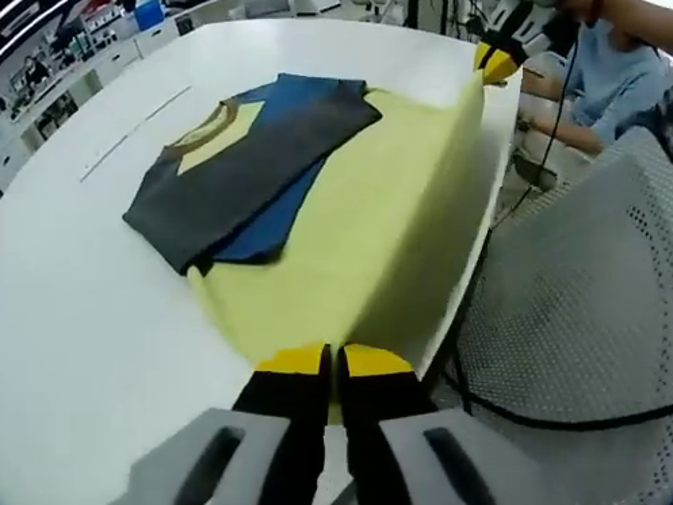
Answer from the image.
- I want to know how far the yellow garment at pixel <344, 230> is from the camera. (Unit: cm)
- approximately 24.4 centimetres
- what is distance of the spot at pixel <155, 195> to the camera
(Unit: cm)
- approximately 28.2 centimetres
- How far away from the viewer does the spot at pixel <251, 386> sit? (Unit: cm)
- approximately 8.5 centimetres
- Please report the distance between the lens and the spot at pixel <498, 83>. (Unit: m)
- approximately 0.239 metres
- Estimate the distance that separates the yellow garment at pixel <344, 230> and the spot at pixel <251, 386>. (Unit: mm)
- approximately 175 millimetres
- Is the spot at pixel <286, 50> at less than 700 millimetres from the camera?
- yep
